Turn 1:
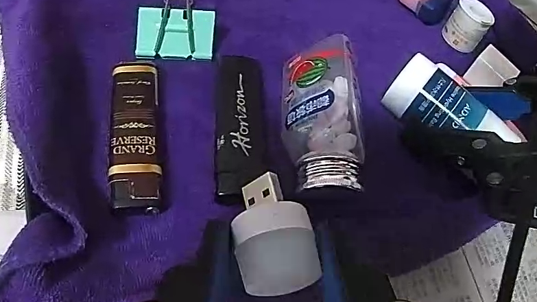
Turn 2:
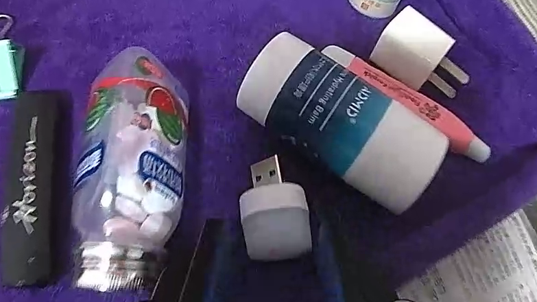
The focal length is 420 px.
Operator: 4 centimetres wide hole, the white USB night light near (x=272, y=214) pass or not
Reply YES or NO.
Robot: YES.
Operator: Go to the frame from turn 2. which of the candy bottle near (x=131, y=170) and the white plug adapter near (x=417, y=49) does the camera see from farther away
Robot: Looks like the white plug adapter.
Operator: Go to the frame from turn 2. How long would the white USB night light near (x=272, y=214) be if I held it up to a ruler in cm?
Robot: 3.5 centimetres or so.
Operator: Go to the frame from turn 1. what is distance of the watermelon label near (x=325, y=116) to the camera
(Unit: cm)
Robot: Roughly 17.8 centimetres.
